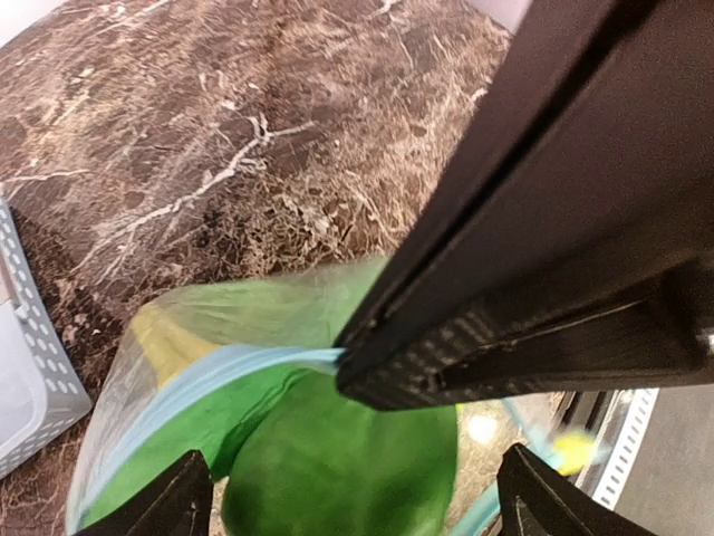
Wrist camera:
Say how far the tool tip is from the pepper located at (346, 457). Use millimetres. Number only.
5
